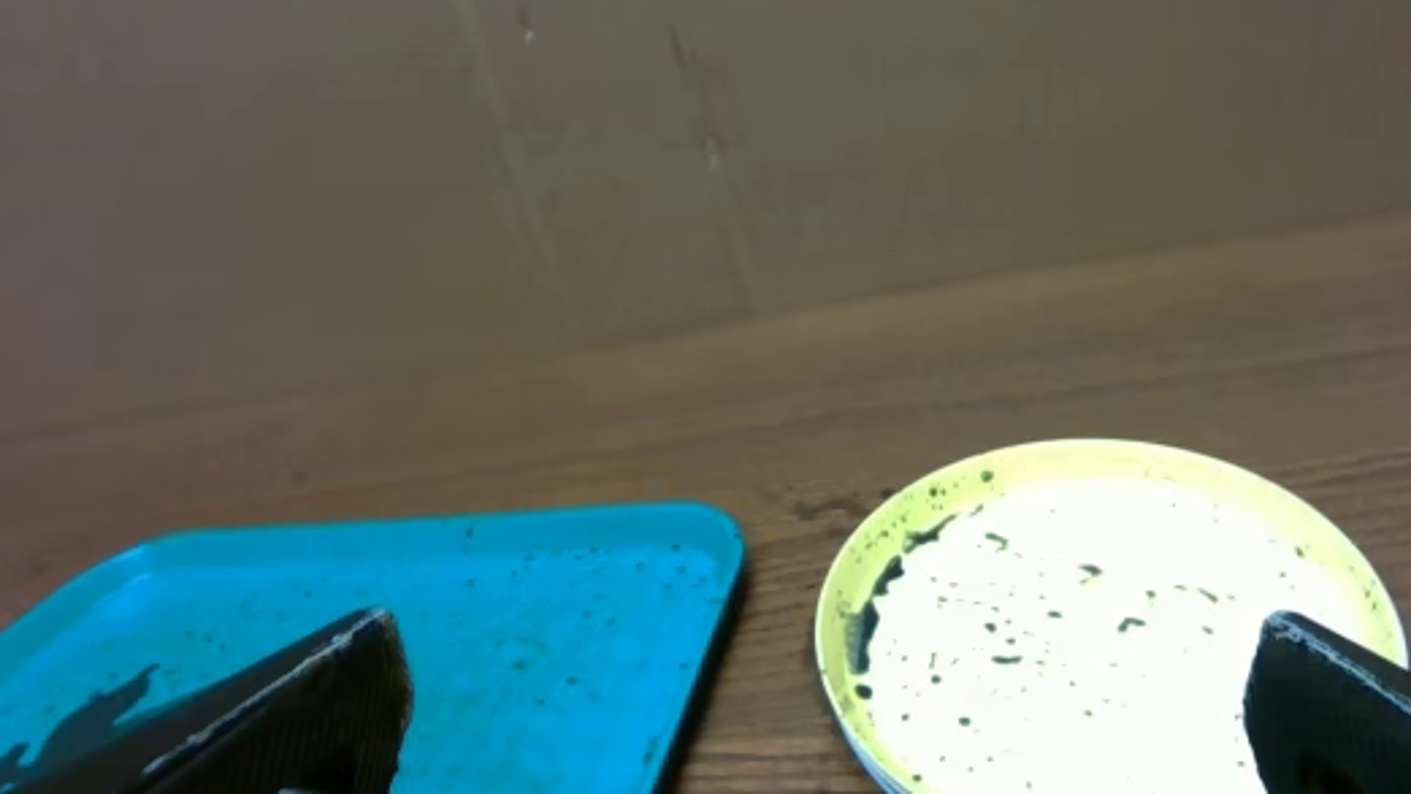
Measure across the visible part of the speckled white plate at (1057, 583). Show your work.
Physical size ≈ 18.7 cm
Edge pixels: (816, 629), (1401, 634)
Size in the image = √((1401 − 816)² + (634 − 629)²) = 585 px
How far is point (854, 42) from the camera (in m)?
0.545
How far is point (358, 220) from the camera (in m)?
0.650
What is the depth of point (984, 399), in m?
0.477
